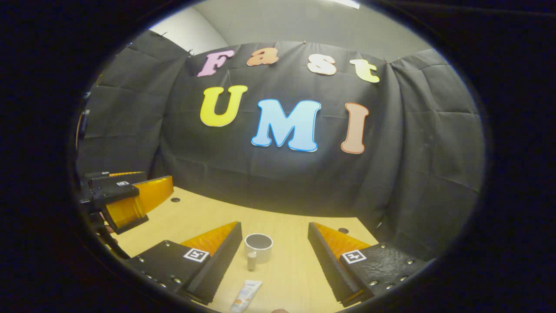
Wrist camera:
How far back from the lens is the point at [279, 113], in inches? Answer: about 30.3 inches
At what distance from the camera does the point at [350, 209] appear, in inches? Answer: about 28.3 inches
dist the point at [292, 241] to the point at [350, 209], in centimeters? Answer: about 47.1 centimeters
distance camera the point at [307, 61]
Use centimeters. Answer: about 75.2 centimeters
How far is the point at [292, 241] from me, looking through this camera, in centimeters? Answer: about 44.5 centimeters
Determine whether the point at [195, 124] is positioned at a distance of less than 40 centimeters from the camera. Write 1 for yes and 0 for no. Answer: 0
